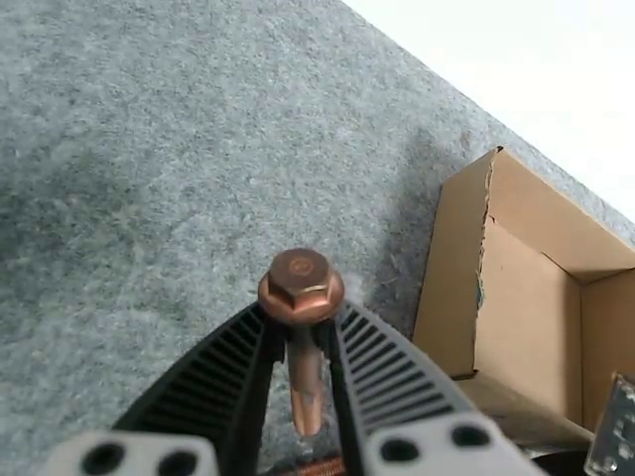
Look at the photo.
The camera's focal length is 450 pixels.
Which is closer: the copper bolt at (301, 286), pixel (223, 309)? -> the copper bolt at (301, 286)
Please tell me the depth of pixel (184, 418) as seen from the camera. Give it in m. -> roughly 0.084 metres
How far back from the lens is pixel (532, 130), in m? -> roughly 0.389 metres
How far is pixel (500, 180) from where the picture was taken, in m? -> roughly 0.294 metres
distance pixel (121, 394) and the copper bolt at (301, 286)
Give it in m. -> roughly 0.112 metres
